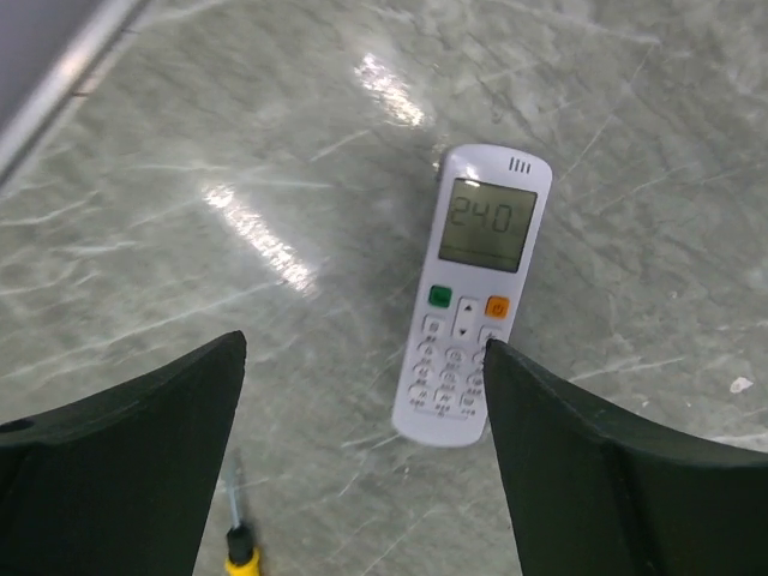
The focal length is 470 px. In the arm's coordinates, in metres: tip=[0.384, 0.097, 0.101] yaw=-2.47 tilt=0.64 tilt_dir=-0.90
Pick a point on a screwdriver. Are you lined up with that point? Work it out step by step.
Screwdriver: pixel (244, 557)
Spot straight below the gripper: (372, 284)
Gap right in the picture ≈ -0.074 m
Gap up in the picture ≈ -0.161 m
Picture right, in the arm's axes = (cos(yaw), sin(yaw)) = (cos(-2.47), sin(-2.47)) = (-0.783, -0.622)
Picture up, in the arm's axes = (-sin(yaw), cos(yaw)) = (0.622, -0.783)
Move = gap right × picture right + gap up × picture up = -0.074 × (-0.783, -0.622) + (-0.161) × (0.622, -0.783) = (-0.042, 0.172) m
New position = tip + move = (0.384, 0.097) + (-0.042, 0.172) = (0.342, 0.269) m
Length of the move = √((-0.042)² + 0.172²) = 0.177 m
Lined up (within 0.02 m)? 0.177 ≥ 0.02, so no
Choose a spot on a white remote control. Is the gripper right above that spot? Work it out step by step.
White remote control: pixel (495, 186)
Spot straight below the gripper: (372, 284)
Gap right in the picture ≈ 0.053 m
Gap up in the picture ≈ 0.049 m
Picture right, in the arm's axes = (cos(yaw), sin(yaw)) = (cos(-2.47), sin(-2.47)) = (-0.783, -0.622)
Picture up, in the arm's axes = (-sin(yaw), cos(yaw)) = (0.622, -0.783)
Move = gap right × picture right + gap up × picture up = 0.053 × (-0.783, -0.622) + 0.049 × (0.622, -0.783) = (-0.011, -0.071) m
New position = tip + move = (0.384, 0.097) + (-0.011, -0.071) = (0.373, 0.026) m
Length of the move = √((-0.011)² + (-0.071)²) = 0.072 m
Lined up (within 0.02 m)? 0.072 ≥ 0.02, so no
